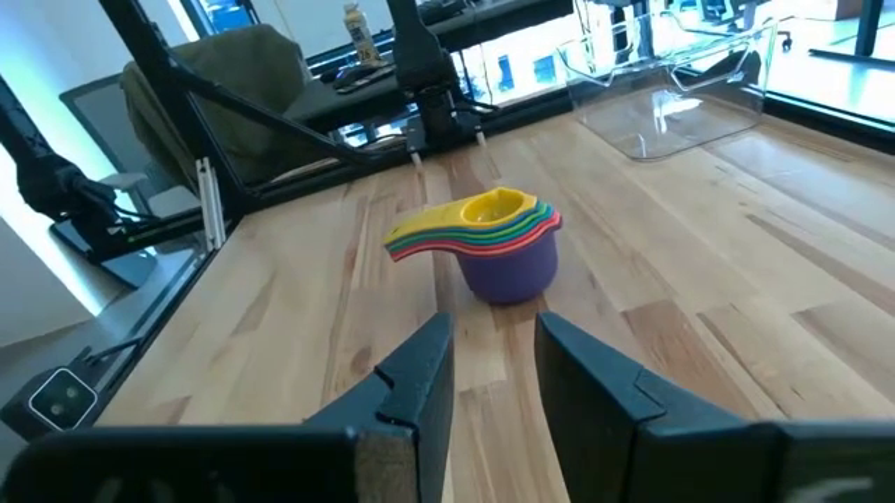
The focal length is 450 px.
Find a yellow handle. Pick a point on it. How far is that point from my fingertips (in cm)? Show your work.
Where the fingertips would meet: at (500, 329), depth ≈ 10.9 cm
Yellow handle: at (485, 210), depth ≈ 36.9 cm
Forward = object depth - fingertip depth = 36.9 - 10.9 = 26.0 cm
Right of the fingertips ≈ 1.3 cm
Down from the fingertips ≈ -5.3 cm
Straight-line distance = √(forward² + right² + down²) = √(26.0² + 1.3² + (-5.3)²) = 26.6 cm
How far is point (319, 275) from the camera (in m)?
0.50
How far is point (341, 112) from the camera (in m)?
1.06
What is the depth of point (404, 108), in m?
1.08
